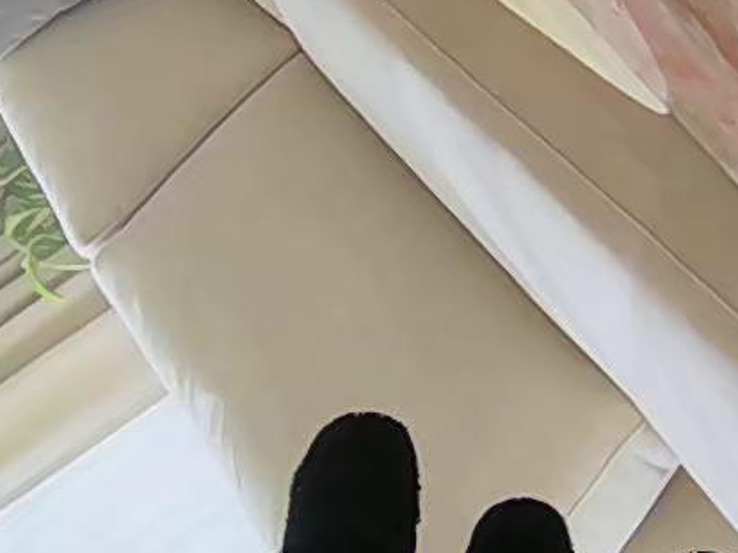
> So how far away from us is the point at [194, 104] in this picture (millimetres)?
Approximately 751 mm
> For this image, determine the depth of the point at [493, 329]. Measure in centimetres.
Approximately 59.4 cm
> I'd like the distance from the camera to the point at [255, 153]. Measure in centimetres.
Approximately 71.2 cm
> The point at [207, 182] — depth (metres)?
Approximately 0.711 m
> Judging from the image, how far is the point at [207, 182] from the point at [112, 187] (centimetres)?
Approximately 7.2 cm
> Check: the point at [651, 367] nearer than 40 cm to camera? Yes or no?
No
